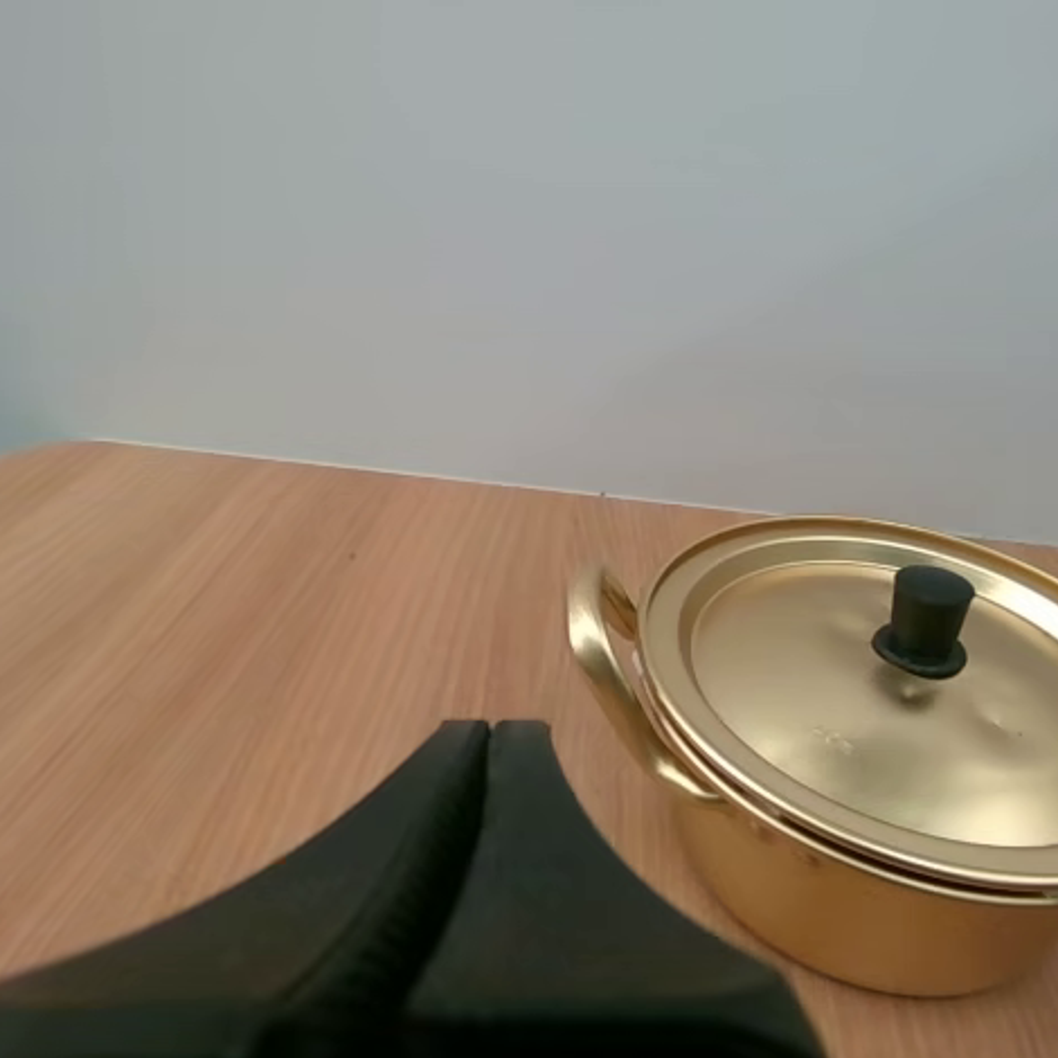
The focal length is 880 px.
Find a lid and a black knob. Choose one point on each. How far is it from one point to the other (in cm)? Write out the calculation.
Lid: pixel (971, 725), depth ≈ 24.1 cm
Black knob: pixel (917, 642), depth ≈ 25.6 cm
Gap in the image plane ≈ 2.3 cm
Depth gap = 25.6 - 24.1 = 1.5 cm
Total distance = √(gap in the image plane² + depth gap²) = √(2.3² + 1.5²) = 2.7 cm
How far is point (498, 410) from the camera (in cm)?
48.6
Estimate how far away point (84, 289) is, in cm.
47.0
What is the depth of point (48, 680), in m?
0.329
